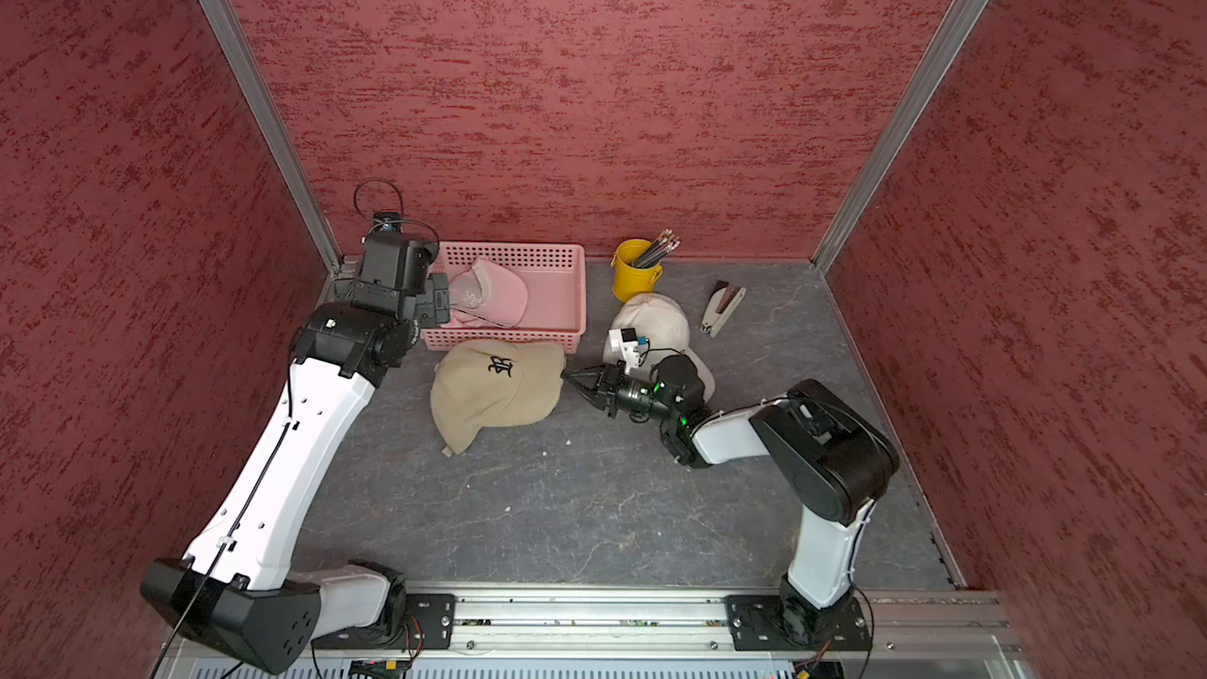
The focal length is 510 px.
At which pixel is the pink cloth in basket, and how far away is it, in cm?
(486, 295), 113.5 cm
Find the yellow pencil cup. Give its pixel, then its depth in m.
(631, 280), 1.101 m
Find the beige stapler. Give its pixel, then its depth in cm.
(723, 302), 112.7 cm
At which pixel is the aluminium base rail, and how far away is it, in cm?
(490, 623), 76.9 cm
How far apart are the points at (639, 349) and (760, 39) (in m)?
0.57
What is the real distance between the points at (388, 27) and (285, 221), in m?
0.46
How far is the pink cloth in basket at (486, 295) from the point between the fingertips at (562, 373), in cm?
34.7
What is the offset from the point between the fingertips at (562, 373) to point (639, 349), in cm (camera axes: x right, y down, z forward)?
12.9, -4.0, 0.4
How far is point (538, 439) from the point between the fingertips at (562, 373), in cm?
15.9
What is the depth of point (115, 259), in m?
0.65
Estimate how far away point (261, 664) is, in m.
0.40
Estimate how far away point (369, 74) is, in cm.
92.2
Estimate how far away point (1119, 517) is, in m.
0.61
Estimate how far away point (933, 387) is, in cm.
91.2
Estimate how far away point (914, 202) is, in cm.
96.4
